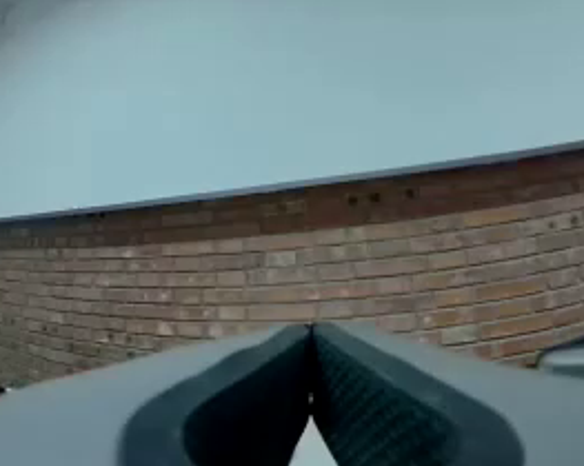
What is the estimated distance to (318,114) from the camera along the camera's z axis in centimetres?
100.3

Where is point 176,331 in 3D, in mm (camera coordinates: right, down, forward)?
(-416, 366, 1202)

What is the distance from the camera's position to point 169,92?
3.858 ft

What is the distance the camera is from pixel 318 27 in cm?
103.9

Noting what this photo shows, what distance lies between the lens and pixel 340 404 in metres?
0.101

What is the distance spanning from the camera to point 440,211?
1008 mm

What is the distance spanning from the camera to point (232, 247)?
1183 mm

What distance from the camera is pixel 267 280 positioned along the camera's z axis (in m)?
1.133

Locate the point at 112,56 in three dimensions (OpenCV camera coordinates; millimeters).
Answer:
(-848, -782, 1304)

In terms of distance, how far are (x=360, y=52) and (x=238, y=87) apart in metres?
0.444

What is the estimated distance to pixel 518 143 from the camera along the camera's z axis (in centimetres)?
83.8

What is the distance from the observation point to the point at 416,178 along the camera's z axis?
1040 mm

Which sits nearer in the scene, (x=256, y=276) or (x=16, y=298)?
(x=256, y=276)

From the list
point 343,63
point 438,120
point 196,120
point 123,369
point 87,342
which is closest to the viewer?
point 123,369

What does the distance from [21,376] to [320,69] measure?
196.2cm

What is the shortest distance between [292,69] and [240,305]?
823 mm

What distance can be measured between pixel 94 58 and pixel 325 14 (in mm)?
1126

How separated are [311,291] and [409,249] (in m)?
0.337

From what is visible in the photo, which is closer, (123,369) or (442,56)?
(123,369)

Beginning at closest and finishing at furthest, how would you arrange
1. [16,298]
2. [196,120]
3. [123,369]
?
[123,369] < [196,120] < [16,298]

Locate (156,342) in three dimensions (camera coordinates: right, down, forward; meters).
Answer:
(-0.500, 0.420, 1.218)

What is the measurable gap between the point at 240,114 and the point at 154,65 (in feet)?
1.678

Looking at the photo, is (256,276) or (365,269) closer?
(365,269)
